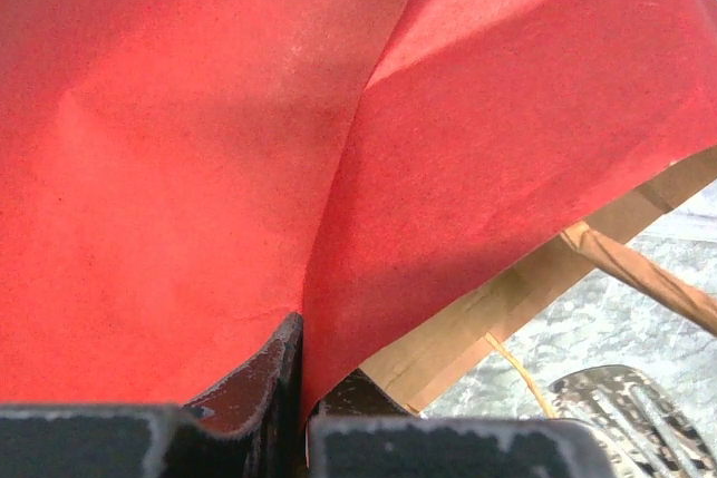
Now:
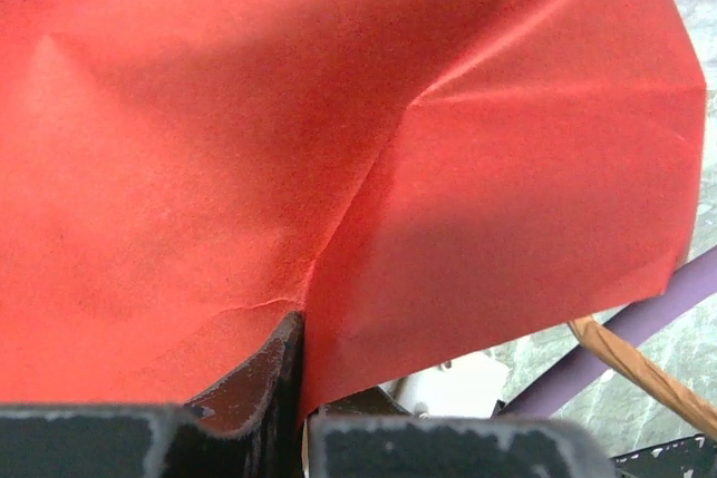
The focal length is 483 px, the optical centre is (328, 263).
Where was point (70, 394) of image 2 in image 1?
hidden
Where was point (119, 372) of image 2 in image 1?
hidden
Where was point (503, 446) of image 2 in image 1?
on the gripper
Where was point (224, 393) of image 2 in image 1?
on the gripper
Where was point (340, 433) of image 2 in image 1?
on the gripper
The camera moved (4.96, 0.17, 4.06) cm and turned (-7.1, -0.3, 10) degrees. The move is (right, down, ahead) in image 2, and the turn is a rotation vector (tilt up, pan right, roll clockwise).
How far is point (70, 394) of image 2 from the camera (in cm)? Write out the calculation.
Same point in image 1: hidden, so can't triangulate
Depth by eye ~ 20.7 cm
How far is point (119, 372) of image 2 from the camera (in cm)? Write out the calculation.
Same point in image 1: hidden, so can't triangulate
Depth by eye ~ 20.7 cm
